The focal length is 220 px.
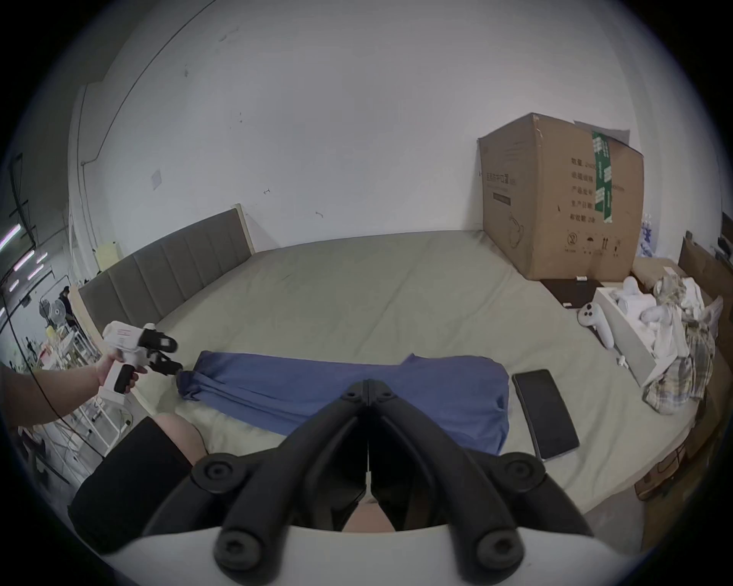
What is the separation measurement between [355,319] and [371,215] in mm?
805

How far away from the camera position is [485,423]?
9.27 inches

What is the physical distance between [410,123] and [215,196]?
1403 mm

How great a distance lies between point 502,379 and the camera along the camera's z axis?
0.952 ft

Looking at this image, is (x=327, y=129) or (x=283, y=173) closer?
(x=327, y=129)

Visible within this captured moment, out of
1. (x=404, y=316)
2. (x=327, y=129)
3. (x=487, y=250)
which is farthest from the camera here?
(x=327, y=129)

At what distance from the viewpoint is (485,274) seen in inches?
24.37

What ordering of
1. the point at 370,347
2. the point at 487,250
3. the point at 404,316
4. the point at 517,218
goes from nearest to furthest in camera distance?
the point at 370,347, the point at 404,316, the point at 517,218, the point at 487,250

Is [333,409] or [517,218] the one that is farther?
[517,218]

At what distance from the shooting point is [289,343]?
476 mm

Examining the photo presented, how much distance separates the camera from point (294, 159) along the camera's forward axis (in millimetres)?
1060

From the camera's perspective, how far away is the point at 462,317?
462 mm

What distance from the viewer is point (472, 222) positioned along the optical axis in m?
1.050

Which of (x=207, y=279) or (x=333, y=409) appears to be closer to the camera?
(x=333, y=409)

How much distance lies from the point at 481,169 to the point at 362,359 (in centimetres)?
108.4

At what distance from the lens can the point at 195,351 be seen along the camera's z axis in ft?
1.617

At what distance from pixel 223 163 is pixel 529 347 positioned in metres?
1.832

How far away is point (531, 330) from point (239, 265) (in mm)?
1450

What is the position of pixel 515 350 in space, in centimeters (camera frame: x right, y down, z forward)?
(28.9, 11.0, 34.6)

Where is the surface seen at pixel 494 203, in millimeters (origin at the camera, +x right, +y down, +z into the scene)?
(571, -400, 809)

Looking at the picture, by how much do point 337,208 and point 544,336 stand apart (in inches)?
44.81

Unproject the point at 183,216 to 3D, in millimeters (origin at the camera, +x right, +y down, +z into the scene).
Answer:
(-1602, -675, 1379)

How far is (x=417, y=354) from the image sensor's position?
39.3 cm
